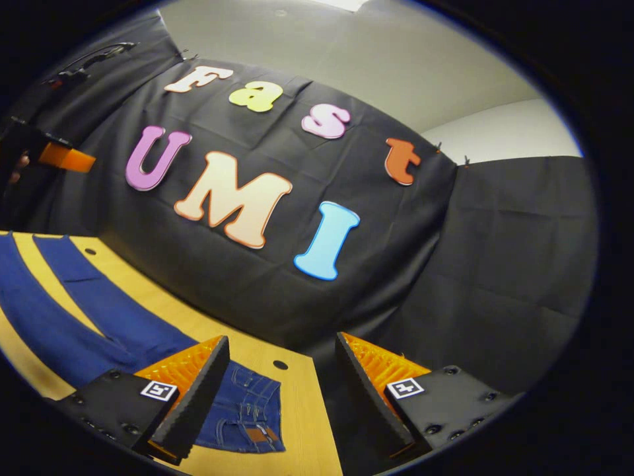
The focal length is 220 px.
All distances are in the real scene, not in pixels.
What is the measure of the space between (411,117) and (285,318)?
223.8cm

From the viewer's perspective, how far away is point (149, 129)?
1.870 feet

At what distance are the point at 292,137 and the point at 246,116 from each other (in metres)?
0.219

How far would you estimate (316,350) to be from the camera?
715mm

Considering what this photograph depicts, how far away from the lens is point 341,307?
0.734 meters

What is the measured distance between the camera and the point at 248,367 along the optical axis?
1.575ft

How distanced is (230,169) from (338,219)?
0.430 metres

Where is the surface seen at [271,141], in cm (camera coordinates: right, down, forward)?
(-15.5, -40.5, 69.9)

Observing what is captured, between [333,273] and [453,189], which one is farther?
[453,189]

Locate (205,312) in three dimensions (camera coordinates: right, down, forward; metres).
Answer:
(-0.398, 0.310, 0.652)

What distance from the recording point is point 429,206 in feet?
2.825

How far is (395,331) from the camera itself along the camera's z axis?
75.2 cm

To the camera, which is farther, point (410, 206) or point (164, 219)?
point (410, 206)

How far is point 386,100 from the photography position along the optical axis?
1549mm

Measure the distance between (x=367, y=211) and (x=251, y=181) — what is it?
1.416 feet

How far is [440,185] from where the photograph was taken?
0.893m
